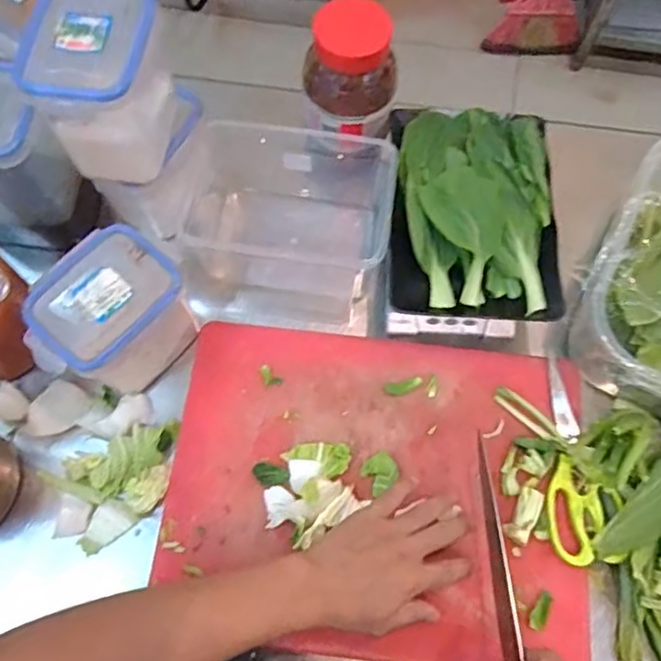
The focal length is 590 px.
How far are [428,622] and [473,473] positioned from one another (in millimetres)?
141

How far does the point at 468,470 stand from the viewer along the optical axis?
57.6 cm

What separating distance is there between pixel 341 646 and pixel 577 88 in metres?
1.816

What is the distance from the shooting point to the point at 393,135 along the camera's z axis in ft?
2.185

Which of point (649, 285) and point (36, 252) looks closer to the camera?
point (649, 285)

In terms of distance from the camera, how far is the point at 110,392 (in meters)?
0.614

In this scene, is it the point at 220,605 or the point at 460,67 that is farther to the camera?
the point at 460,67

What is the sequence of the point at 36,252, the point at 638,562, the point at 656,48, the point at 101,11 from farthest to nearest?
the point at 656,48, the point at 36,252, the point at 638,562, the point at 101,11

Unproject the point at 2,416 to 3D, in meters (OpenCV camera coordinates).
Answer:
(-0.337, 0.088, 0.604)

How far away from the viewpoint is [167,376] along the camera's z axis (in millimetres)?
625

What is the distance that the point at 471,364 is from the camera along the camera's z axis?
60.8cm

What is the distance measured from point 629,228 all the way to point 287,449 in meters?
0.403

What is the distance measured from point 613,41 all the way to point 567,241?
1344 millimetres

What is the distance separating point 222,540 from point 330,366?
0.647 feet

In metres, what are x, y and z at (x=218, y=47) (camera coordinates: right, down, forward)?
(-0.355, -0.896, 1.859)

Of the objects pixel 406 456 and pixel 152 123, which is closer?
pixel 152 123

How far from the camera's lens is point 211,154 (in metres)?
0.667

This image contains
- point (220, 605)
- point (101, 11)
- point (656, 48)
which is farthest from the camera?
point (656, 48)

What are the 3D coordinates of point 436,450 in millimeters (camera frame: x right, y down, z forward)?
(105, 119, 583)

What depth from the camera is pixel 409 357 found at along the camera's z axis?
2.002 ft

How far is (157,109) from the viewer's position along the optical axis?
1.764 feet

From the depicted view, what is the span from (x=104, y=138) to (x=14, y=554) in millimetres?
442

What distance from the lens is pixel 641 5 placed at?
1614 mm
